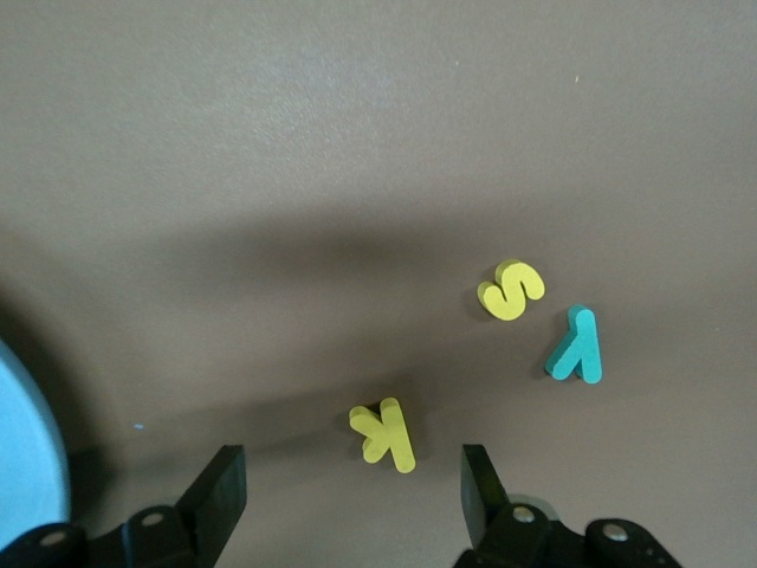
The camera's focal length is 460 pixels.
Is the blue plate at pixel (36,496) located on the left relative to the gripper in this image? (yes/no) yes
